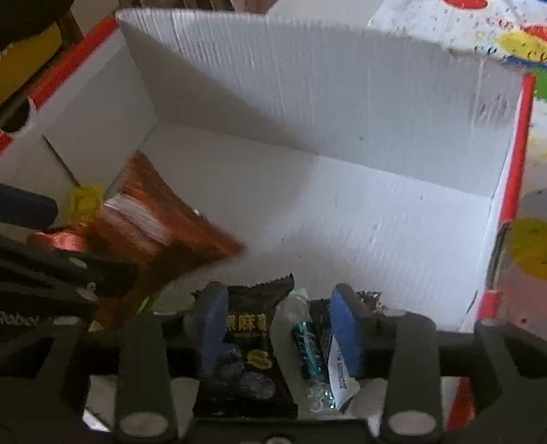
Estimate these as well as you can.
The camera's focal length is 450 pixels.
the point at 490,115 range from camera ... 218 millimeters
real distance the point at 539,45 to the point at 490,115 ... 210 millimeters
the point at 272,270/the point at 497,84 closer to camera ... the point at 497,84
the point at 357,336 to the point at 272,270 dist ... 182 millimeters
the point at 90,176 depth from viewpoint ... 314 millimeters
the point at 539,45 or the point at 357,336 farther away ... the point at 539,45
